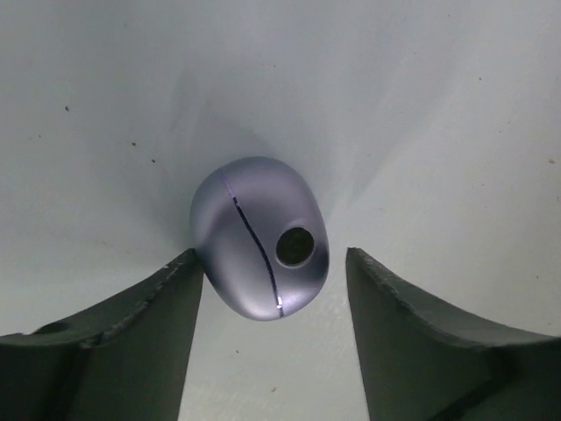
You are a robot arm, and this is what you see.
The distance from the camera to the surface at (x=392, y=214) is one hundred seventy-three millimetres.
Comparing the shut lilac case @ (x=259, y=238) with the surface at (x=455, y=299), the nearer to the camera is the shut lilac case @ (x=259, y=238).
Of the surface at (x=236, y=249) and the surface at (x=232, y=359), the one farther from the camera is the surface at (x=232, y=359).
Seen from the camera, of the surface at (x=461, y=208) and the surface at (x=422, y=339) the further one is the surface at (x=461, y=208).
As the crow flies, the surface at (x=422, y=339) to the shut lilac case @ (x=259, y=238) is sixty-eight millimetres.
The surface at (x=172, y=167) sits one hundred thirty-six millimetres from the camera.
